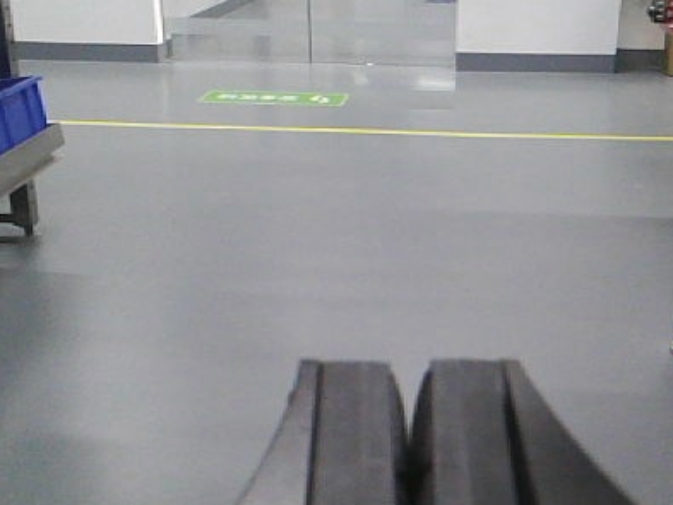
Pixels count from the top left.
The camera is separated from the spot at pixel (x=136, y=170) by 10.6 ft.
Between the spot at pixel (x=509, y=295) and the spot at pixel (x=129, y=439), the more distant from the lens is the spot at pixel (x=509, y=295).
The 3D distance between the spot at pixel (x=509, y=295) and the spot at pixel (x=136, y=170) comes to 5.6 ft.
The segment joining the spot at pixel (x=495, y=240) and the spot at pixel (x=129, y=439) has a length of 4.0 ft.
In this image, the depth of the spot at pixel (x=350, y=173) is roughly 10.0 ft.
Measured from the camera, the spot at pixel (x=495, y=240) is 7.9 ft away.
